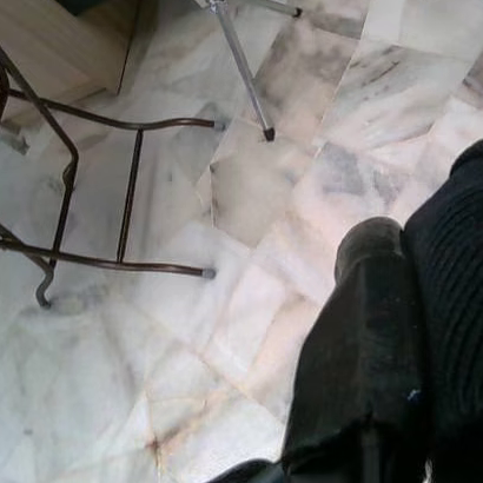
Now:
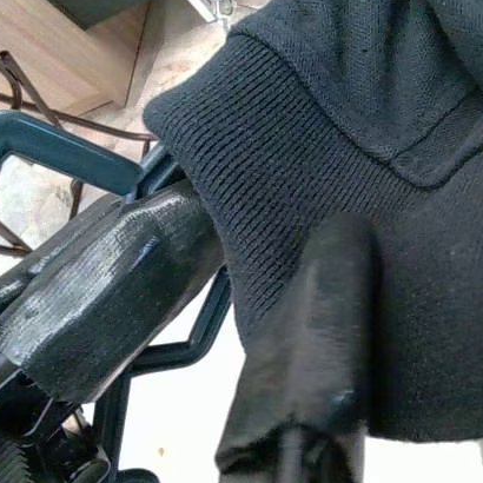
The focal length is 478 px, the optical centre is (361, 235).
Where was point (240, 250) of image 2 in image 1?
moved
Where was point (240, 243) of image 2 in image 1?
moved
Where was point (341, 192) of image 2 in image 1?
moved
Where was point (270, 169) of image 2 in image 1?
moved
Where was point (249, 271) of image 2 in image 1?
moved
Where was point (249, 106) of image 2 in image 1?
moved
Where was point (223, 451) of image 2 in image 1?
on the gripper
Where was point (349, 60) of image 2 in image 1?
moved
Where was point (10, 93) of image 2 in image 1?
out of view
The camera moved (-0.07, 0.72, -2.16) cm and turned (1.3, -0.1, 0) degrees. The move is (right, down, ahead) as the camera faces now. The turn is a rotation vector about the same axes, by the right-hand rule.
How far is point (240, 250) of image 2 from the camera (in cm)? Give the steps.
Same point in image 1: it moved, so can't triangulate
Depth by eye ≈ 9.6 cm
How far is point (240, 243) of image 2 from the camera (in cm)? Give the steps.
Same point in image 1: it moved, so can't triangulate
Depth by eye ≈ 9.6 cm
